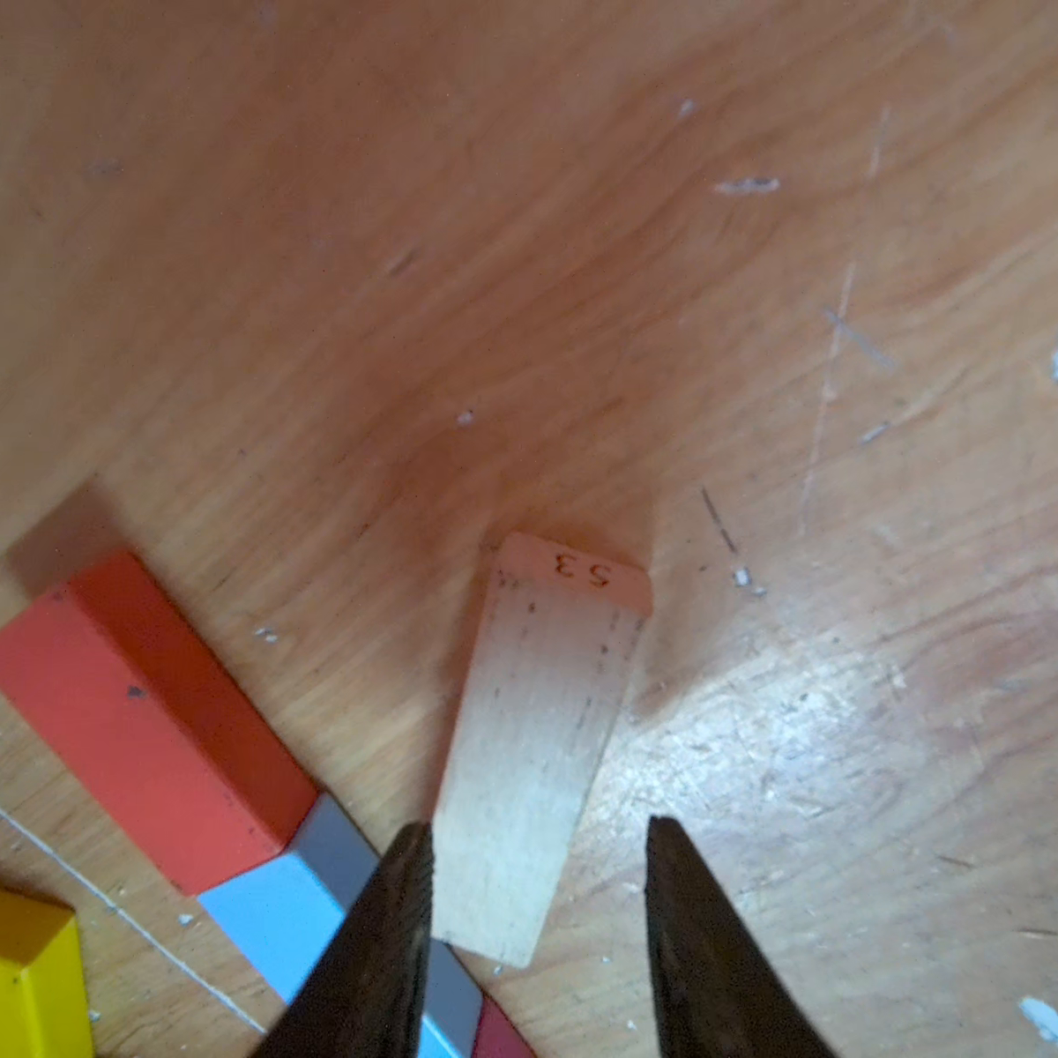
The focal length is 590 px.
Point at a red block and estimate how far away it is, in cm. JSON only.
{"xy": [99, 663], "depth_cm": 10.6}
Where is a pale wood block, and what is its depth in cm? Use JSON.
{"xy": [569, 604], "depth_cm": 9.0}
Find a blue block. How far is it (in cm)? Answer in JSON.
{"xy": [281, 909], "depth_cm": 11.9}
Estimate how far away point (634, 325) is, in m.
0.088
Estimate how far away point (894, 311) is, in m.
0.083
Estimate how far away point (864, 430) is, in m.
0.088
